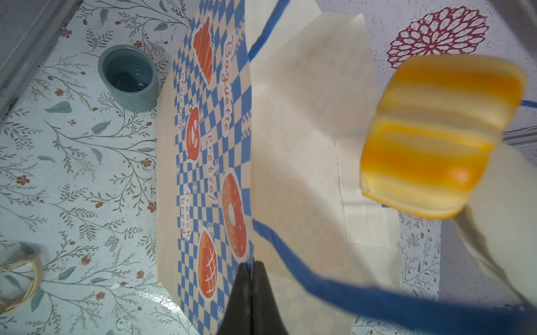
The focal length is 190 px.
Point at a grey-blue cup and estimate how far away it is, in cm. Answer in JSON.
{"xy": [127, 71], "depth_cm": 32.9}
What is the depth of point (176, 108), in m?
0.233
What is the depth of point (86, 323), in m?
0.288
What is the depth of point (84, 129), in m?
0.319
